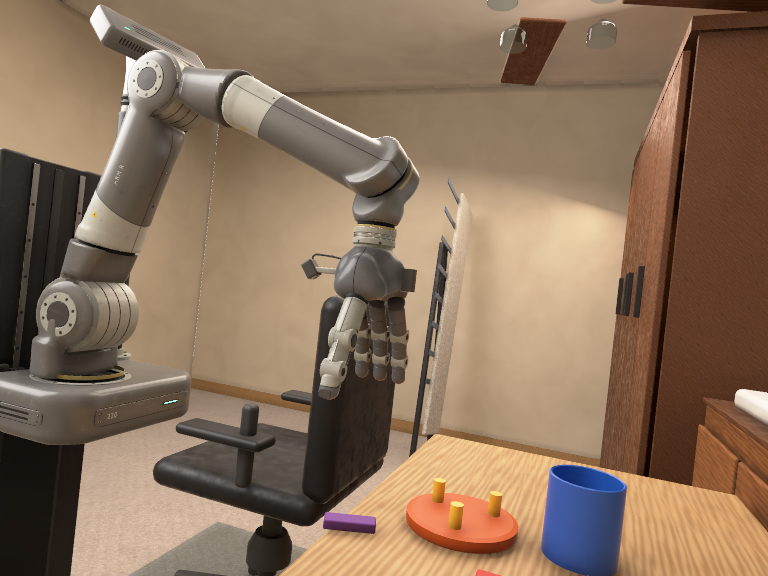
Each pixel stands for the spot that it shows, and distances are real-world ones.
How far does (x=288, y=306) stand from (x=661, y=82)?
325.5 cm

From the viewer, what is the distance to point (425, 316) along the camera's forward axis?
13.418 ft

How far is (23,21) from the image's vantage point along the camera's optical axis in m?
3.16

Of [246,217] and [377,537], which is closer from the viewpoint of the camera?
[377,537]

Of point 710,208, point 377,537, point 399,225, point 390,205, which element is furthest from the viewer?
point 399,225

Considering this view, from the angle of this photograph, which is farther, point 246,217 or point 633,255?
point 246,217

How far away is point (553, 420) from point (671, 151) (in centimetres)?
235.8

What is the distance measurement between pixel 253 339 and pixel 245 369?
0.28 m

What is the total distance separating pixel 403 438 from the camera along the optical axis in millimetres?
3933

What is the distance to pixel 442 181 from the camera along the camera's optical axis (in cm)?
408.1

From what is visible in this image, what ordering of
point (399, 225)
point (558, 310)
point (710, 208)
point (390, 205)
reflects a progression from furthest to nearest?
1. point (399, 225)
2. point (558, 310)
3. point (710, 208)
4. point (390, 205)

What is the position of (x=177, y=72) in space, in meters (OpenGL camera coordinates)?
(-0.314, 0.327, -0.800)

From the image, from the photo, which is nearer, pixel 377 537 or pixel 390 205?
pixel 390 205

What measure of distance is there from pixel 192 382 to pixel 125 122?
170.94 inches

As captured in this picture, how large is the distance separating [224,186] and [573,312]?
3172 millimetres

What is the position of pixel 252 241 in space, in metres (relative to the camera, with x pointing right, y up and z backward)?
(-1.162, 0.411, -4.651)

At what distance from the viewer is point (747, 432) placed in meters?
1.28

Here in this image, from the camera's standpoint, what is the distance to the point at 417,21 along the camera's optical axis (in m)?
3.13

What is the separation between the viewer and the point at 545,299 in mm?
3790

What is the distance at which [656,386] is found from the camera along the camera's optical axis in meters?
3.43

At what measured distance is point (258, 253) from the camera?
4.62m

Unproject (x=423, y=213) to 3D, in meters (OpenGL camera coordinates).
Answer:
(0.309, 0.584, -4.124)

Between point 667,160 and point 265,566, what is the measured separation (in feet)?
6.42
